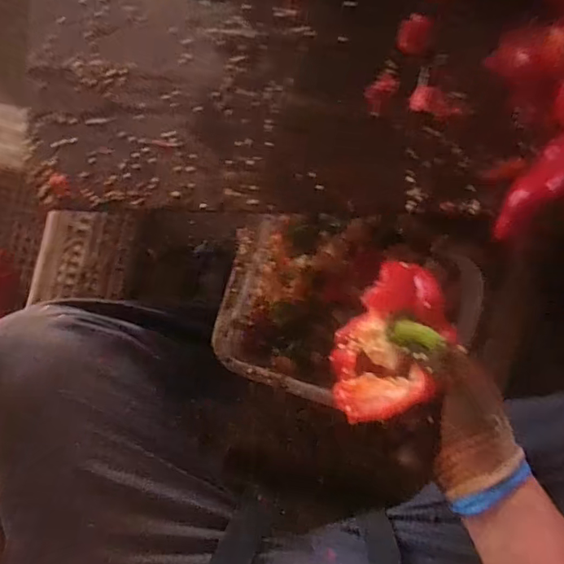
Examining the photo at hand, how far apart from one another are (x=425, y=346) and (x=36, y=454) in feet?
1.162

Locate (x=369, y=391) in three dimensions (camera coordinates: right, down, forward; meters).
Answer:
(0.072, 0.090, 0.400)

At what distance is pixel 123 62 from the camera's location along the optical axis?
0.574m

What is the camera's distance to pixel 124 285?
881 millimetres

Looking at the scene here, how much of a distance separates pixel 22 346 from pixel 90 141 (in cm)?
24.7

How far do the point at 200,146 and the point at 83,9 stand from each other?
215mm

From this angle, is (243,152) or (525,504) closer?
(525,504)

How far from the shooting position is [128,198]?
1.826 feet

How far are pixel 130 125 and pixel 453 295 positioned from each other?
1.480ft

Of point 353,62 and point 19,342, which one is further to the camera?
point 353,62

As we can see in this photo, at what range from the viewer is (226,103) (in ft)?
1.833

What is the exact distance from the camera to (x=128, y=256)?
886mm

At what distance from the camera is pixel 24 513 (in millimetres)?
424

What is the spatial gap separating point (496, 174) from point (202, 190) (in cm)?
32.6

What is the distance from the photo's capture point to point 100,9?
0.584 m

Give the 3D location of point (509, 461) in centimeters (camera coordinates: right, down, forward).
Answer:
(16.9, 13.3, 36.2)

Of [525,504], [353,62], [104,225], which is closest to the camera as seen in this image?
[525,504]

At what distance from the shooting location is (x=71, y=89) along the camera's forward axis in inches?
22.40

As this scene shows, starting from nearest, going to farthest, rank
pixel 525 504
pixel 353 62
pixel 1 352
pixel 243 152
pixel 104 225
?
pixel 525 504, pixel 1 352, pixel 243 152, pixel 353 62, pixel 104 225

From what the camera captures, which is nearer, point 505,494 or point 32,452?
point 505,494

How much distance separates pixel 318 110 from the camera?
70.9cm

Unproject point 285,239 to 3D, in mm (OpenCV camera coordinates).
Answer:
(5, -62, 741)

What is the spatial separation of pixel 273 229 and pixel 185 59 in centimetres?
25.2
